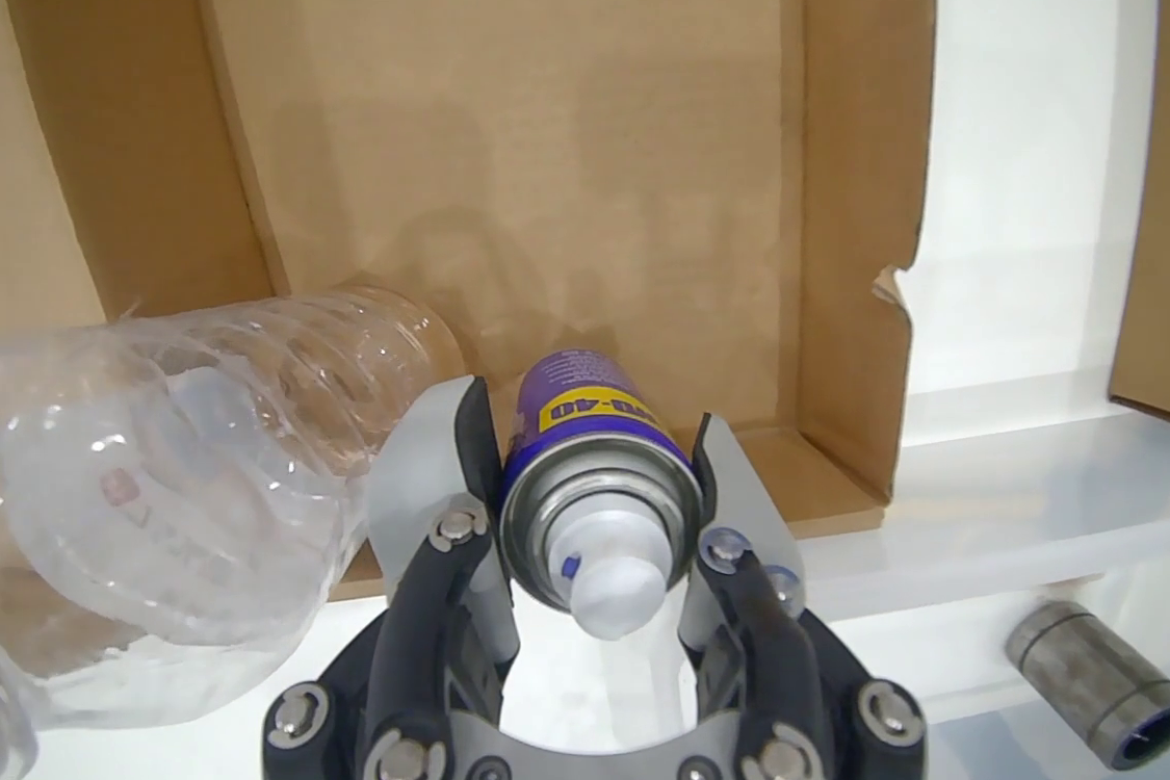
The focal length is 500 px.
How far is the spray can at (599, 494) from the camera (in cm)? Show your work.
True span ≈ 4.4 cm
Edge pixels: (504, 477), (699, 513)
Span in the image = √((699 − 504)² + (513 − 477)²) = 198 px
Distance from the camera = focal length × true span ÷ span in the image = 500 × 4.4 ÷ 198 = 11.1 cm
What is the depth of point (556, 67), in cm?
16.4
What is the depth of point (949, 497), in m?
0.174
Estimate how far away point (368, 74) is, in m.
0.161
